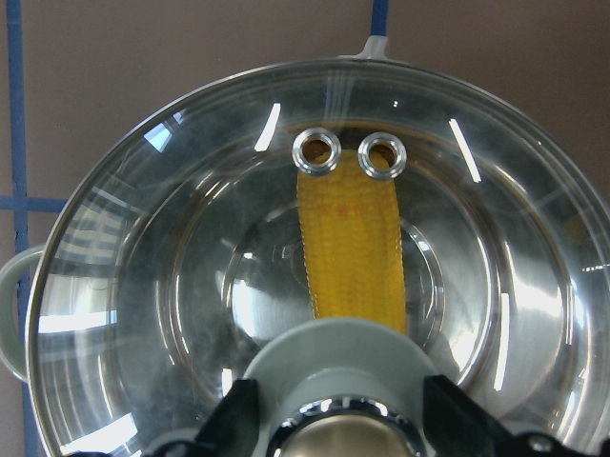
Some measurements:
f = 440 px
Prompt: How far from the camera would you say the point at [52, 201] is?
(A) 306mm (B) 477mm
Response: A

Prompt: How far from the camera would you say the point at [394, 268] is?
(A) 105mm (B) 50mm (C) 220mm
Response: C

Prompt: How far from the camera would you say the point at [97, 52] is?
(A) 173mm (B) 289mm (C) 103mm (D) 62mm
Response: B

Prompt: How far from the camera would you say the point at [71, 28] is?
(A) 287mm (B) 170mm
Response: A

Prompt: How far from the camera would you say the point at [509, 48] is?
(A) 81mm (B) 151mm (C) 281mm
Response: C

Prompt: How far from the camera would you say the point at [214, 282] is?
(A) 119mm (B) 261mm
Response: B

